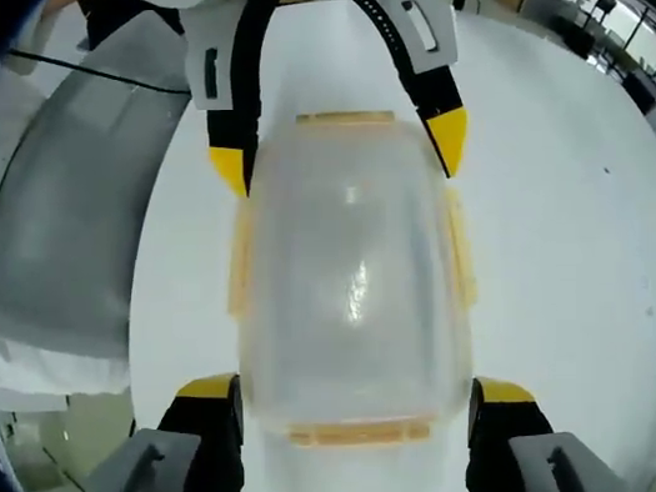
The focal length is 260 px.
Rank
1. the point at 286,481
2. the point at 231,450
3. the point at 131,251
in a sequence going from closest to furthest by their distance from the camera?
the point at 231,450 < the point at 286,481 < the point at 131,251

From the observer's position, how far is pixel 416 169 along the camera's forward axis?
0.177m

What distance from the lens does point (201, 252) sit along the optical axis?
21.3 centimetres

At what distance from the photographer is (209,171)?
244 mm

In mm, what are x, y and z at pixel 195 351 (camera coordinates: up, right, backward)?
(-83, -110, -184)

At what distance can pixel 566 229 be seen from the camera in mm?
187

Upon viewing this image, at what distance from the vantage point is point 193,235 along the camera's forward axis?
220 mm

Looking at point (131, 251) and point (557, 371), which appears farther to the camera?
point (131, 251)

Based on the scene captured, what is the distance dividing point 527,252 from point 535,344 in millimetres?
81

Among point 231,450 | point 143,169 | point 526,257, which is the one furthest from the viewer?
point 143,169

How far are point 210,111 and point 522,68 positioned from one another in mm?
500

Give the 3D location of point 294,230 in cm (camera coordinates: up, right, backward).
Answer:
(1.1, -2.3, -17.7)

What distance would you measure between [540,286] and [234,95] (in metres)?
0.261

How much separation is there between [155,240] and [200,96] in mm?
172

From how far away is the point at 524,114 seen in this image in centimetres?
24.4

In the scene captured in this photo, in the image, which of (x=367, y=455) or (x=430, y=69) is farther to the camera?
(x=367, y=455)

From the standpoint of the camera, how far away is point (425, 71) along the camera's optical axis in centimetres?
9.0

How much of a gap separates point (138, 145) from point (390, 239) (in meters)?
0.312

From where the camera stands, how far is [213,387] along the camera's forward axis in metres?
0.085

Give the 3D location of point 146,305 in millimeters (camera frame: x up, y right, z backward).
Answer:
(-52, -172, -202)

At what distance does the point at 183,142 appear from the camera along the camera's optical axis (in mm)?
268

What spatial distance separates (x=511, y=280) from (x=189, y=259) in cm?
27.6

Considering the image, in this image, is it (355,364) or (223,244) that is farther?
(223,244)
